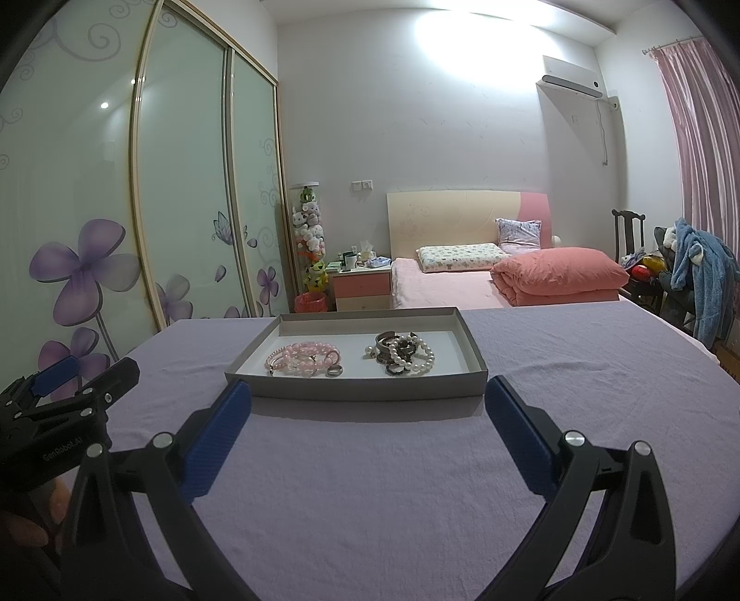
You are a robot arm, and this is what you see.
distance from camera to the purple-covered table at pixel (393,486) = 20.0 centimetres
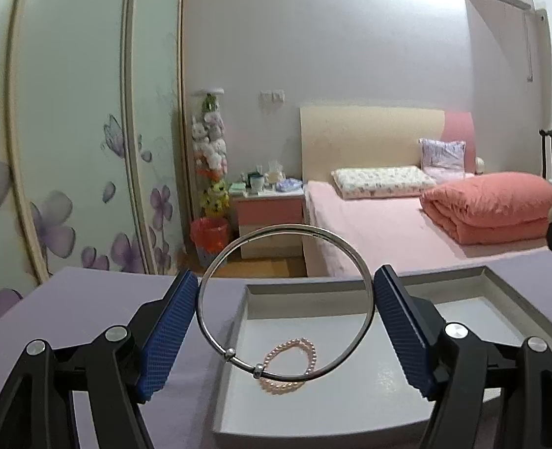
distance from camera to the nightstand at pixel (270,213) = 196.7 centimetres
